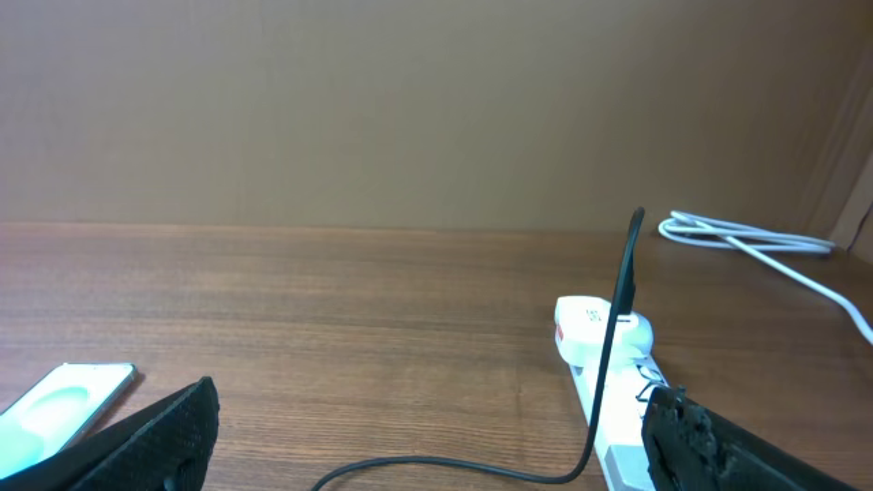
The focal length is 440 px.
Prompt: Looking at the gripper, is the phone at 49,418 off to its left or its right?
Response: left

